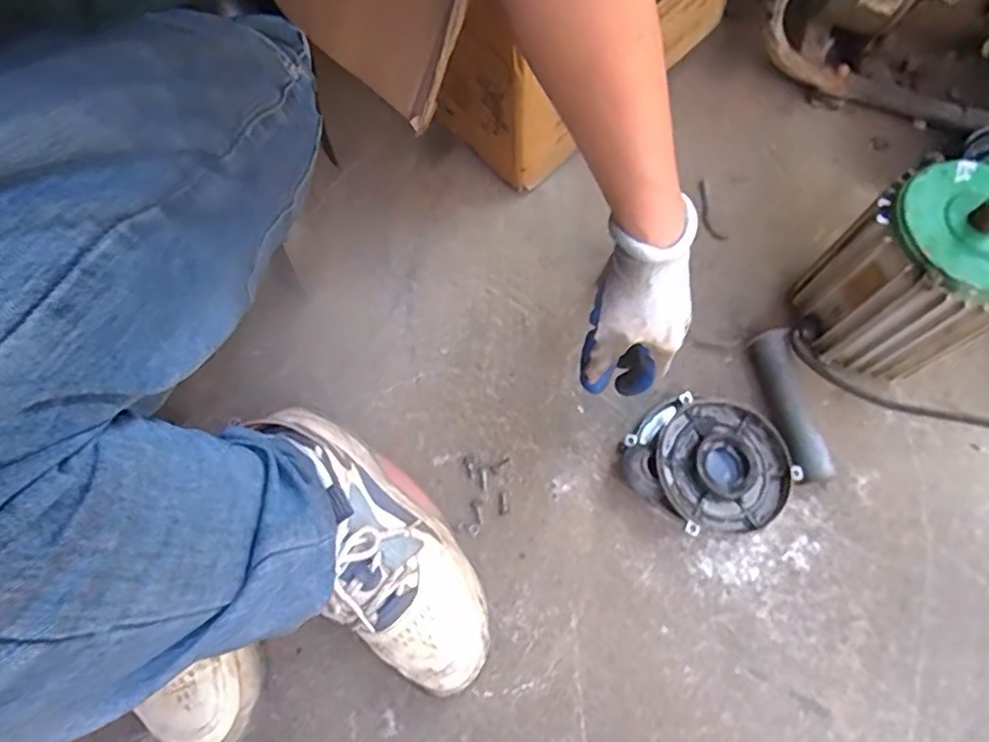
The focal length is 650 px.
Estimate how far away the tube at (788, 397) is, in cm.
64.2
